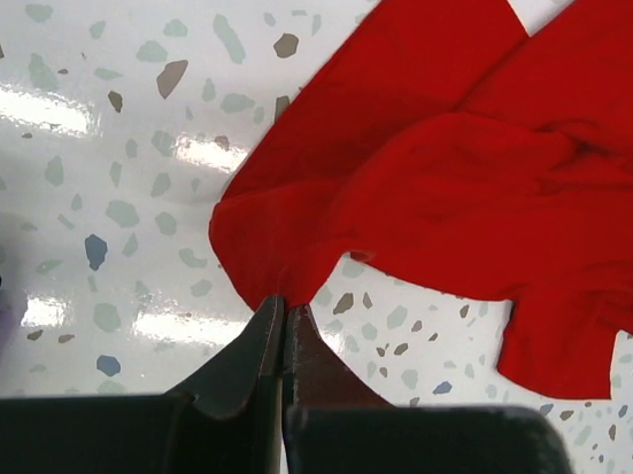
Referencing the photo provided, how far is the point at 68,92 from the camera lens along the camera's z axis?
0.832 feet

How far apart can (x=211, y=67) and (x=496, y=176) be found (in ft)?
0.802

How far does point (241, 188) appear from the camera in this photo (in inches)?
11.83

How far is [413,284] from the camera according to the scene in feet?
1.189

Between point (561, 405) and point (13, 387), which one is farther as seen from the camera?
point (561, 405)

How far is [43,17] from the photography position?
24.4cm

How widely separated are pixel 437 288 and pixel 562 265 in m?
0.145

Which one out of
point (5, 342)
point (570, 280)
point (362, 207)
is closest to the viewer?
point (5, 342)

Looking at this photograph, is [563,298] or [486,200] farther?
[563,298]

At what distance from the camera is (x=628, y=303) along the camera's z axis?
459 millimetres

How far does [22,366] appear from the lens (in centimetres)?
26.2

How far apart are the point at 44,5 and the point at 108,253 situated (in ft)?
0.473

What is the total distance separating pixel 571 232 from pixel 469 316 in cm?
13.7

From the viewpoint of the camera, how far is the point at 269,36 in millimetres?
293

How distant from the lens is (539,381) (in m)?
0.428

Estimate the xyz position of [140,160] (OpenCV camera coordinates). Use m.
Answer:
(-0.108, -0.047, 0.273)

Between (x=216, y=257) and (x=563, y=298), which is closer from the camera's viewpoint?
(x=216, y=257)

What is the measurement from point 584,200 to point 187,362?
38.1 centimetres

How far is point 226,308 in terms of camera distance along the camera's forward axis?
306 mm

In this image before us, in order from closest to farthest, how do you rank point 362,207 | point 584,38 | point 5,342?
point 5,342 < point 362,207 < point 584,38

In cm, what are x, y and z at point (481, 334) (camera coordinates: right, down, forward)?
(14.6, 8.6, 39.8)

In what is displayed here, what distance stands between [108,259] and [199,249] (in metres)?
0.055

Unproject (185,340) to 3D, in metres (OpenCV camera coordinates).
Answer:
(-0.088, 0.069, 0.298)
